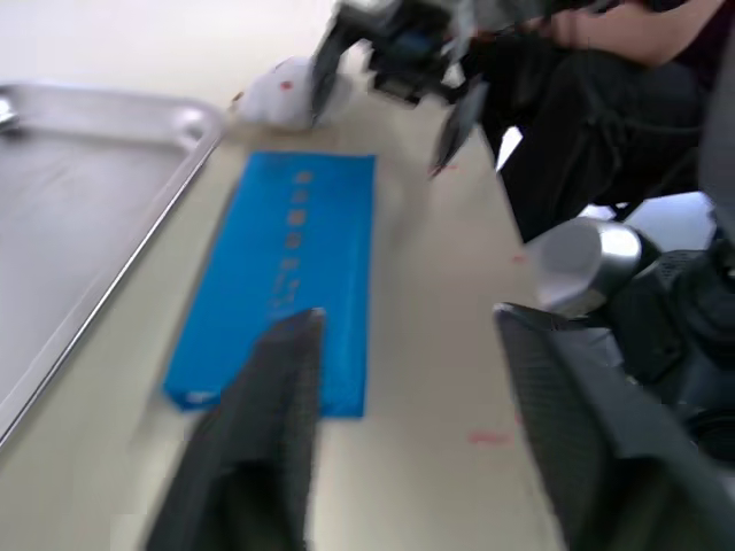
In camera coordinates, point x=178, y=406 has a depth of 19.1 centimeters.
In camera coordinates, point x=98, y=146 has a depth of 32.7 centimeters.
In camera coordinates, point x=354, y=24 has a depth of 26.0 centimeters.
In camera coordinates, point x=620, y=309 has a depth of 42.8 centimeters.
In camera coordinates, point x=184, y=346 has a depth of 19.6 centimeters.
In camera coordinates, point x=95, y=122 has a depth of 33.0 centimeters.
